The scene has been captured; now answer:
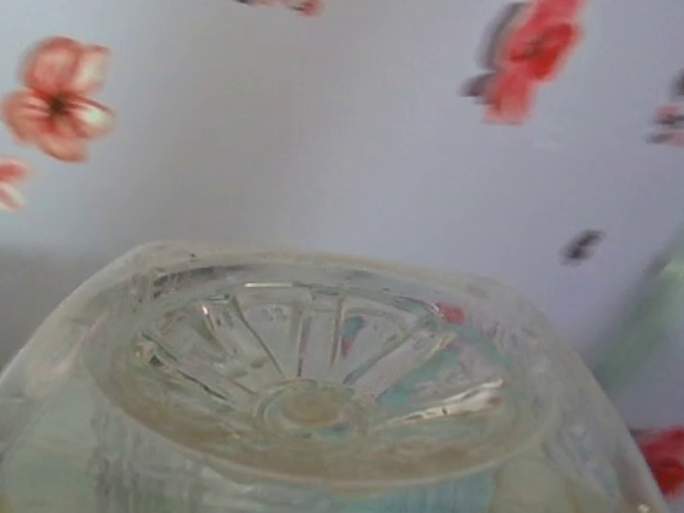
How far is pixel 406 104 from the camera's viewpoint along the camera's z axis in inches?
19.27

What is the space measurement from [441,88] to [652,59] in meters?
0.218

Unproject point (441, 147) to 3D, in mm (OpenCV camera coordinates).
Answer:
(74, -82, 527)

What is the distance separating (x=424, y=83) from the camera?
0.486m

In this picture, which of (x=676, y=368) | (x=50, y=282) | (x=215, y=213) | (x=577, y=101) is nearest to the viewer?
(x=50, y=282)

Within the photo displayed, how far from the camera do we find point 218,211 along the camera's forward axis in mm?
454

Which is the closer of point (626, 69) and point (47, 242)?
point (47, 242)

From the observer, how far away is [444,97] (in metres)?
0.503

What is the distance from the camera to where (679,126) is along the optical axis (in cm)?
67.0

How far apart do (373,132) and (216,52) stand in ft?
0.448

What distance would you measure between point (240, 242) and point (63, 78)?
0.169 meters

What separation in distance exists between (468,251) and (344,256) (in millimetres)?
133

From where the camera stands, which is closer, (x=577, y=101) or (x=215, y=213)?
(x=215, y=213)

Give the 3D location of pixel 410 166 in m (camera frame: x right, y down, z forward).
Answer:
(0.050, -0.068, 0.522)

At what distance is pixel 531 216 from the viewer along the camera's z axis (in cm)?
62.9

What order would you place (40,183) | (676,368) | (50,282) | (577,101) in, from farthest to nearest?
(676,368) → (577,101) → (50,282) → (40,183)

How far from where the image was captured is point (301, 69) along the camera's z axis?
1.412ft

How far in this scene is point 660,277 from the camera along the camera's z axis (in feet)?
2.615

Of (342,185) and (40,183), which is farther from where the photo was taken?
(342,185)

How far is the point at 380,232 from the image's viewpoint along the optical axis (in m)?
0.543

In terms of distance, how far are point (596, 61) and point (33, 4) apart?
429 millimetres

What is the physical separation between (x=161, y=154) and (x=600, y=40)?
0.360 m

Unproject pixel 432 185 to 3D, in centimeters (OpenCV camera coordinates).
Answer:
(7.0, -5.5, 54.5)
